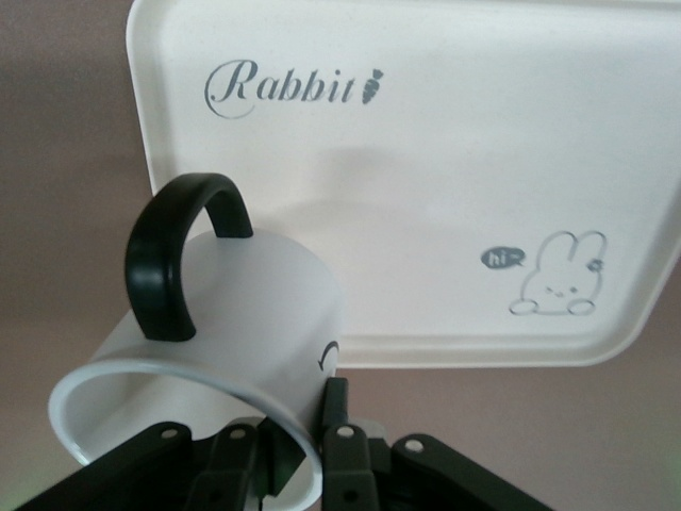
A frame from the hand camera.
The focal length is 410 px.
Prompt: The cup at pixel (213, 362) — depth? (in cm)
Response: 11.4 centimeters or so.

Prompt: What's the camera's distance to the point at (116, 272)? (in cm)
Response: That's 24.6 centimeters.

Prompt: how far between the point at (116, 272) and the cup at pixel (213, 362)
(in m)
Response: Roughly 0.167 meters.

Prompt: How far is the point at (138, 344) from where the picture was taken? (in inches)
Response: Roughly 4.6 inches from the viewpoint.

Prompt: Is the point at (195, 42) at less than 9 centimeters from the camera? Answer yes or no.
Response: No

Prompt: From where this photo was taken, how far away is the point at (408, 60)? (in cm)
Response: Looks like 19.5 centimeters.

